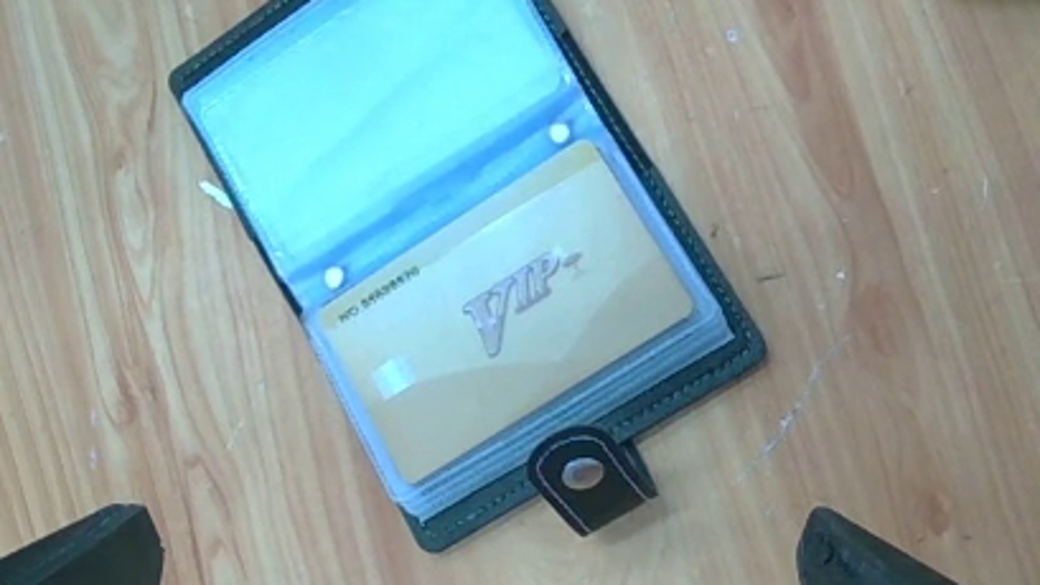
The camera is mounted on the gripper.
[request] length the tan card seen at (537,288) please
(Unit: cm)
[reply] 8.4 centimeters.
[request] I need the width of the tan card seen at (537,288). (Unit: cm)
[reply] 5.3 centimeters.
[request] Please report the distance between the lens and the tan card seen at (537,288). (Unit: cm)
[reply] 27.6 centimeters.
